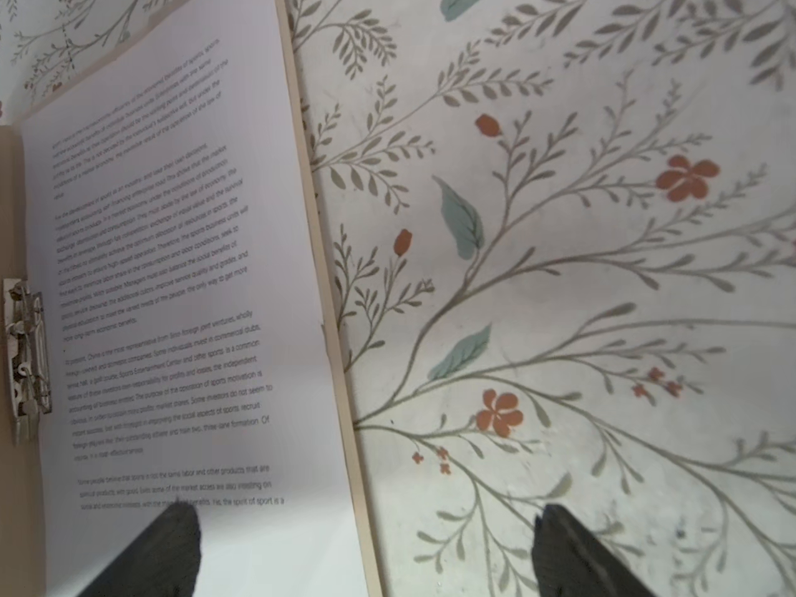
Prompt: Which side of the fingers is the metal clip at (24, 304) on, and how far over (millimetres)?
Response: 215 to the left

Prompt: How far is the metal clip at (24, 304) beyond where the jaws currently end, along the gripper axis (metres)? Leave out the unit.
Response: 0.173

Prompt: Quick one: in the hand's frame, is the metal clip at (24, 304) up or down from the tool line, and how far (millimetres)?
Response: 39 down

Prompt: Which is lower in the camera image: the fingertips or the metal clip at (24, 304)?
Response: the fingertips

